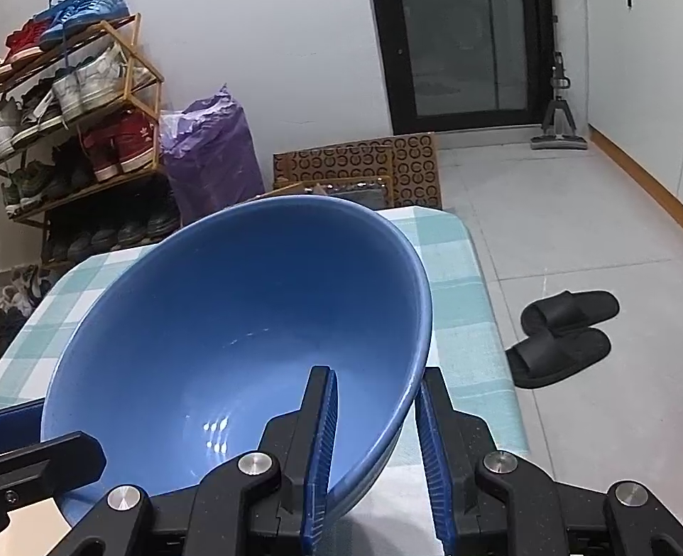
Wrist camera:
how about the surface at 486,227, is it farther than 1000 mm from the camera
Yes.

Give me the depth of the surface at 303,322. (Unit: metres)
Approx. 0.210 m.

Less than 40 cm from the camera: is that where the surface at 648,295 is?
No.

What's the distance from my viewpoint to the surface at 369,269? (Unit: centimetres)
Approx. 17.9 cm.

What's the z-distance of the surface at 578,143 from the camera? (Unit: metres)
Approx. 1.703 m.

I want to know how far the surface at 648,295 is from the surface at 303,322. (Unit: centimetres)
Approx. 111.5 cm.

